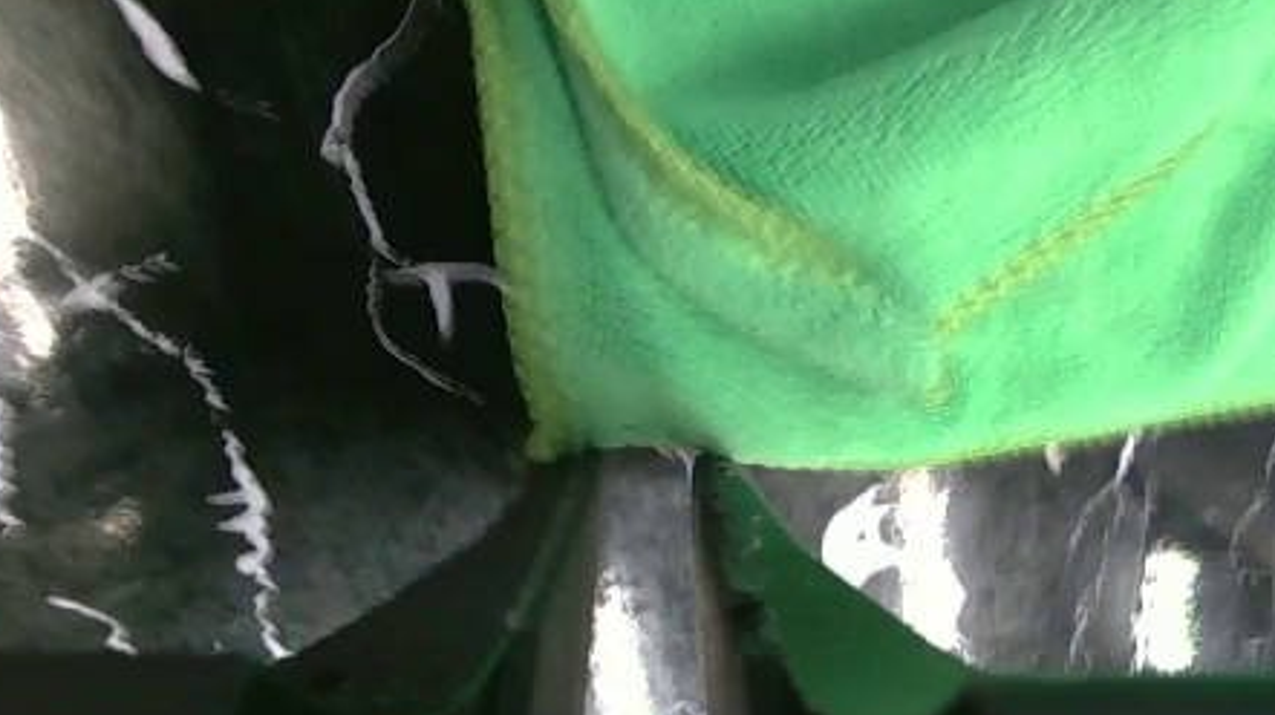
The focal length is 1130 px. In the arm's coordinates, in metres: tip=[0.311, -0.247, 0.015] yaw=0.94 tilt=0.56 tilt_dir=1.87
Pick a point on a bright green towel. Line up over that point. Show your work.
Bright green towel: at (1016, 41)
Going straight down, the gripper lands at: (625, 467)
Error right in the picture ≈ 0.034 m
Error up in the picture ≈ 0.059 m
Picture right, in the arm's axes = (cos(yaw), sin(yaw)) = (cos(0.94), sin(0.94)) = (0.590, 0.808)
Picture up, in the arm's axes = (-sin(yaw), cos(yaw)) = (-0.808, 0.590)
Move = error right · picture right + error up · picture up = 0.034 · (0.590, 0.808) + 0.059 · (-0.808, 0.590) = (-0.028, 0.062) m
Goal = tip + move = (0.311, -0.247) + (-0.028, 0.062) = (0.283, -0.185) m
Distance to move = √((-0.028)² + 0.062²) = 0.068 m
Lined up before moving (within 0.02 m)? 0.068 ≥ 0.02, so no
